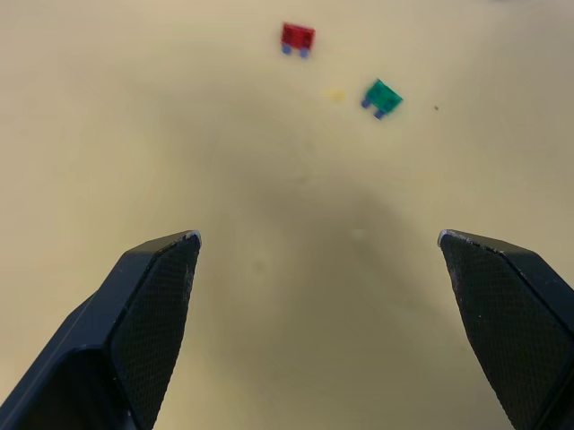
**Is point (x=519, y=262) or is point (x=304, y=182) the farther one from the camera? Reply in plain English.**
Of point (x=519, y=262) and point (x=304, y=182), the more distant from the viewpoint is point (x=304, y=182).

